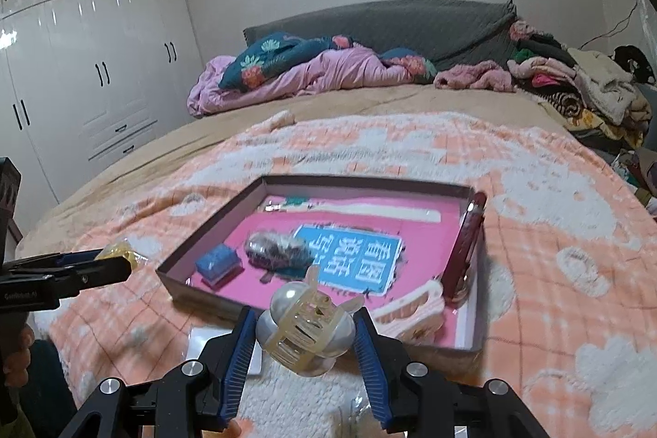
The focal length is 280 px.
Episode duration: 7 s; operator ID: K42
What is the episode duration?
7 s
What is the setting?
It is a bedroom, with things laid out on a bed covered by a peach and white patterned blanket.
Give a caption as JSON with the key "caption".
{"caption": "A gripper holds a pale, partly see-through object in front of an open box of small items."}
Figure out whether the small blue box at (217, 264) or the object at (466, 246) is nearer the camera.
Should be the object at (466, 246).
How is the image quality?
The image is fairly soft and grainy, with fine details smeared.
Camera distance of the cream-coloured hair clip at (411, 311)?
Its depth is about 0.192 meters.
I'd like to know the width of the small blue box at (217, 264).
My estimate is 0.044 meters.
